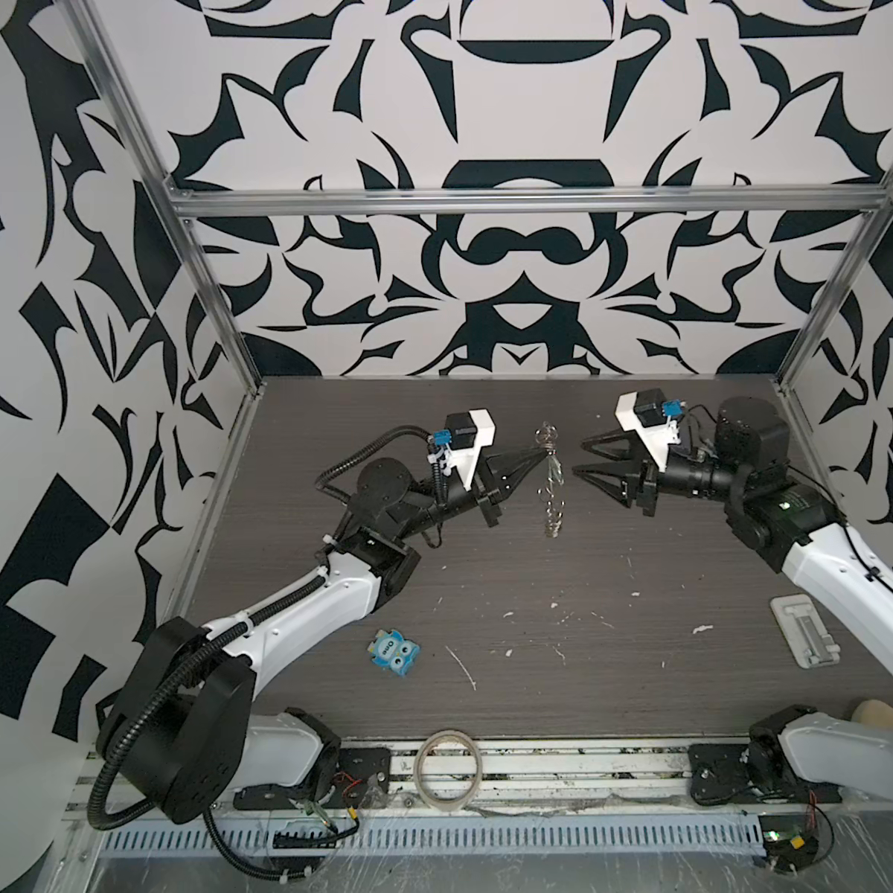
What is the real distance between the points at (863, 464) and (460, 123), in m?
0.917
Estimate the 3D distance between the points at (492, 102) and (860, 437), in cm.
84.9
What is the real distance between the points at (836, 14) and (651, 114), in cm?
25.9
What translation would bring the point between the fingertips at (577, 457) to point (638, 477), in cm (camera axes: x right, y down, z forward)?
5.7, 1.9, -7.3
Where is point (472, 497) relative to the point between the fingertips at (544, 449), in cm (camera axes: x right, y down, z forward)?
-8.6, 5.4, -3.1
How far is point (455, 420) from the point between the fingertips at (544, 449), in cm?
13.7
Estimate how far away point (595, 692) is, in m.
0.829
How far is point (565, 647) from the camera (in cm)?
87.5
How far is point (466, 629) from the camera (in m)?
0.890
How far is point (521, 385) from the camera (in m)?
1.244
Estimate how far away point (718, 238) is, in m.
1.029
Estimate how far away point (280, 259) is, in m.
1.046
